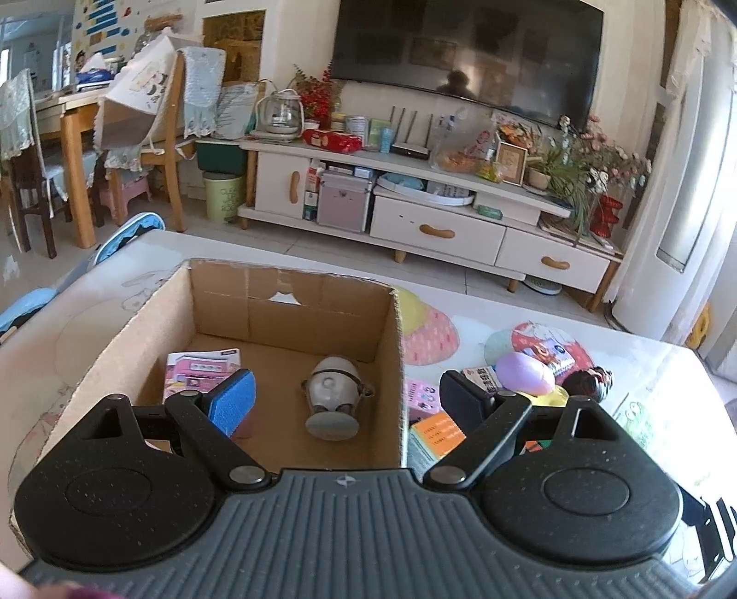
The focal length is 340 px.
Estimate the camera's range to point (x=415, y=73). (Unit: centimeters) About 119.8 centimeters.
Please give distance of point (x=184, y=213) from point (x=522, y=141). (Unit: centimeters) About 161.2 centimeters.
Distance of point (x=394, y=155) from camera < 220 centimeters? Yes.
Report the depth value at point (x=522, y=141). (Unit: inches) About 48.2 inches.
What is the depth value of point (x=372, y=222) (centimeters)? About 128.6 centimeters.
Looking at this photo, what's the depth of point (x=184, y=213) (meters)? About 1.544 meters.
